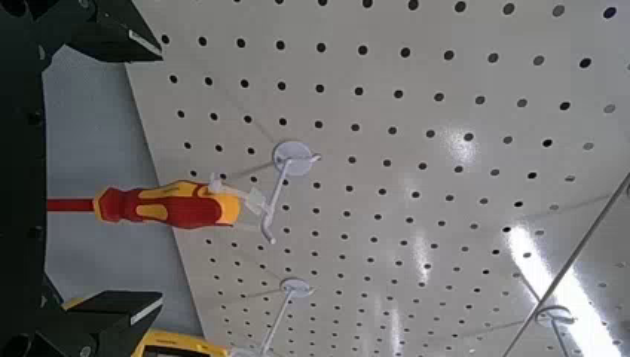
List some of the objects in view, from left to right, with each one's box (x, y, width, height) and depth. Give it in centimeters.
white perforated pegboard: [128, 0, 502, 357]; 25.1 cm
white pegboard hook: [259, 278, 55, 79]; 36.9 cm
white pegboard hook: [260, 141, 61, 103]; 27.2 cm
thin metal rod: [260, 159, 33, 85]; 21.3 cm
thin metal rod: [502, 173, 128, 184]; 26.0 cm
white pegboard hook: [535, 305, 42, 52]; 34.3 cm

